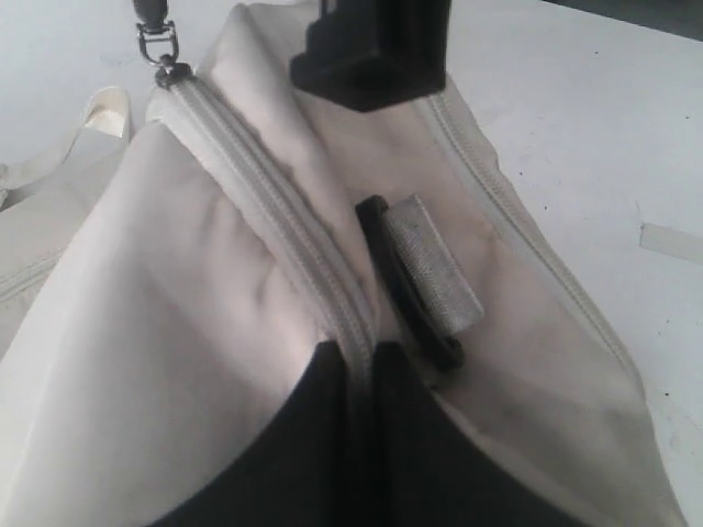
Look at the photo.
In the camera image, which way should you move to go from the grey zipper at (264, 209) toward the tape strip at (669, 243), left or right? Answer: right
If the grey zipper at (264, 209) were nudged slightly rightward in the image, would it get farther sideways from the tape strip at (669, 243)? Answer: no
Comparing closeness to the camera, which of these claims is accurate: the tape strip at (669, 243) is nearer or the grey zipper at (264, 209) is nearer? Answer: the grey zipper is nearer
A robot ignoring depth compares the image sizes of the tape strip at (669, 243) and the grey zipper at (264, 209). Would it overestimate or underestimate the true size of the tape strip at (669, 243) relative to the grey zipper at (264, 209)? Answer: underestimate
